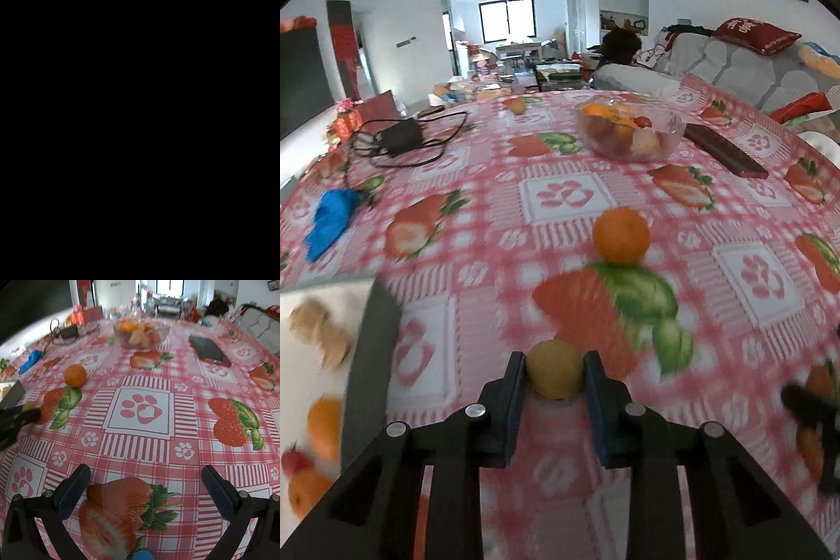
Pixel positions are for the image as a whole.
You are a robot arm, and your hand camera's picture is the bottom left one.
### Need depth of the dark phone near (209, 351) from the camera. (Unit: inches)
9.5 in from the camera.

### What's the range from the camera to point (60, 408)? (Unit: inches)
The depth is 6.3 in.

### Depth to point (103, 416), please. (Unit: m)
Roughly 0.149 m from the viewpoint.

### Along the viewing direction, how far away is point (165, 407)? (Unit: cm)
Somewhere near 15.3 cm.

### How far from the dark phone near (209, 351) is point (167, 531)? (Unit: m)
About 0.326 m apart.

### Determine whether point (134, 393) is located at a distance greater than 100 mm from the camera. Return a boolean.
true

